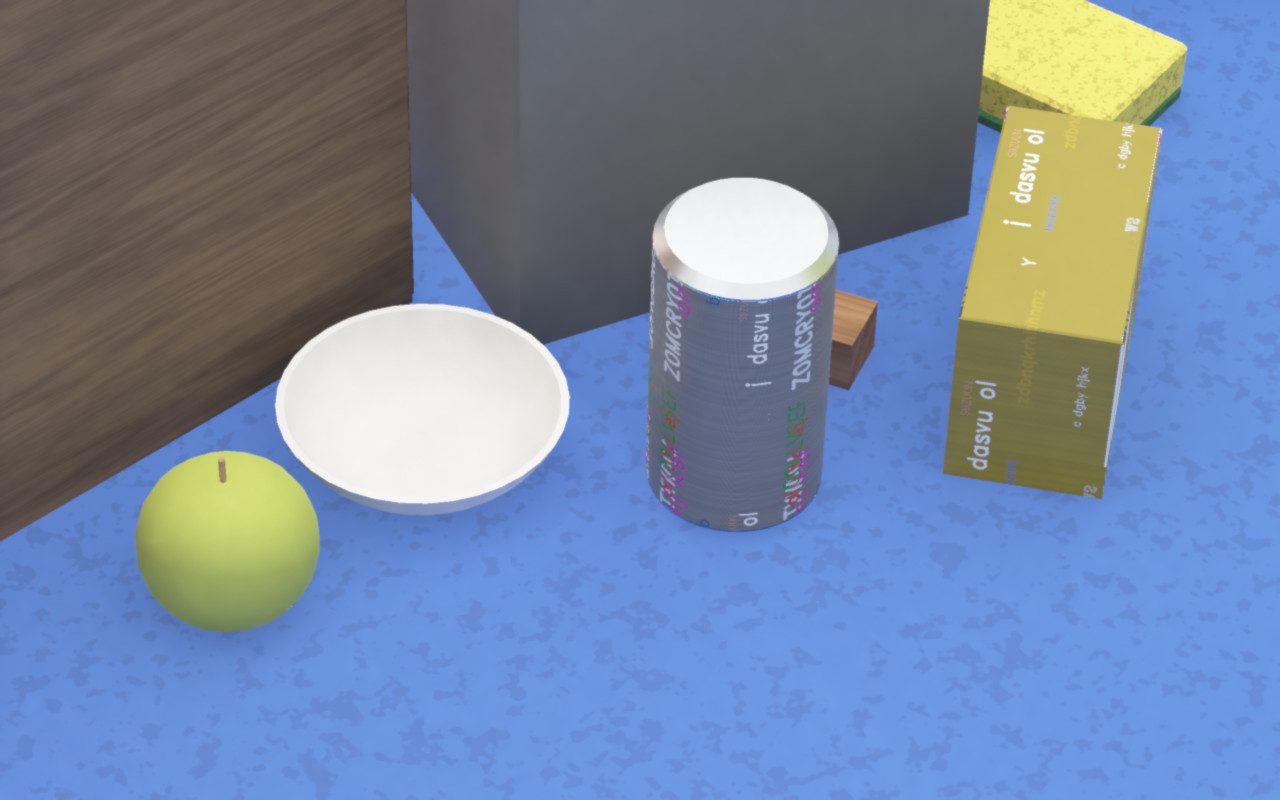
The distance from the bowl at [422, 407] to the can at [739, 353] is 0.16 m.
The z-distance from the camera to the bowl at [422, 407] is 1.45 m.
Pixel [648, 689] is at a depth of 1.35 m.
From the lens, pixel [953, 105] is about 1.50 m away.
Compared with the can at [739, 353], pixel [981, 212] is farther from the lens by 0.20 m.
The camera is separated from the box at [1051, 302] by 1.39 m.
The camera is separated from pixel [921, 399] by 1.47 m.
